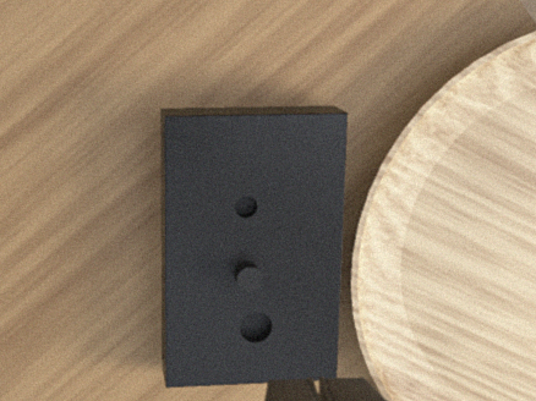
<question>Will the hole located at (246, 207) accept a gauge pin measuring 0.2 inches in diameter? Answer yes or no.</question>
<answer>yes</answer>
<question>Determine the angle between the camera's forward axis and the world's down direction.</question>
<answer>18 degrees</answer>
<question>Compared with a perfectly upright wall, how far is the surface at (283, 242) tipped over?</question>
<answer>90 degrees</answer>
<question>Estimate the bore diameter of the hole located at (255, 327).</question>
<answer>0.5 inches</answer>
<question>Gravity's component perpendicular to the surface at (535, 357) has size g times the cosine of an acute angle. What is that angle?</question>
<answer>0 degrees</answer>
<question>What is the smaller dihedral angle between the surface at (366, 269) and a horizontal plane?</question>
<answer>29 degrees</answer>
